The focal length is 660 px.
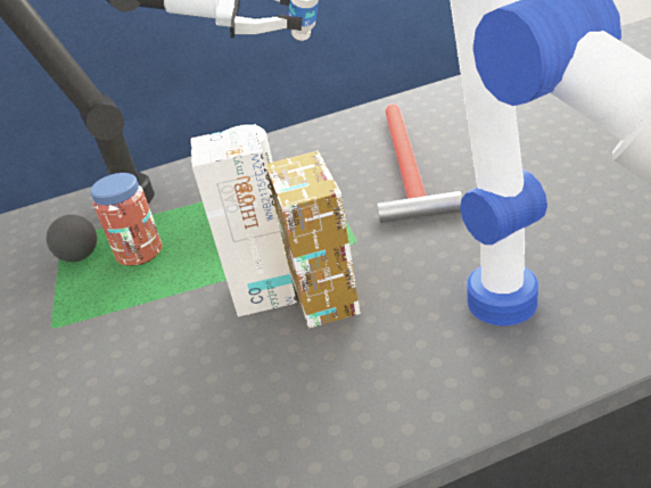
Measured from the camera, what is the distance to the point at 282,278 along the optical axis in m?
0.760

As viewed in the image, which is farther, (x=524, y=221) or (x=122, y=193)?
(x=122, y=193)

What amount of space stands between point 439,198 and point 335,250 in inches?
9.40

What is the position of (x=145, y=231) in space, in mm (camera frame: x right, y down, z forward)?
(-240, -16, 876)

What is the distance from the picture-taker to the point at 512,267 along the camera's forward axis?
0.674 meters

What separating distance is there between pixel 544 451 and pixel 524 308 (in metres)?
0.901

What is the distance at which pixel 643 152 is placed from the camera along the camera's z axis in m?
0.361

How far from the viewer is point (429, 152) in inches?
40.64

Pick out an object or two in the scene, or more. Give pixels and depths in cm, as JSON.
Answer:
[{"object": "box", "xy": [242, 218], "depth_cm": 70.7}, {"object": "jar", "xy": [126, 218], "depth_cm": 85.2}, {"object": "hammer", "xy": [412, 181], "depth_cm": 92.2}]

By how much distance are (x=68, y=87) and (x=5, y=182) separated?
21.20 inches

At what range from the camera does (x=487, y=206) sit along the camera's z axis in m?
0.625

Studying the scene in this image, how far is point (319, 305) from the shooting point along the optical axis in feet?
2.397

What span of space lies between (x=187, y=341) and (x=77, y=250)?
247 mm

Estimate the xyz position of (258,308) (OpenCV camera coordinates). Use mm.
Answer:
(-79, 77, 779)

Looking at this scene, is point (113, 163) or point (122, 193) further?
point (113, 163)

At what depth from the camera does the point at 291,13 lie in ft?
3.345

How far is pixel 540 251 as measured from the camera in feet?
2.609
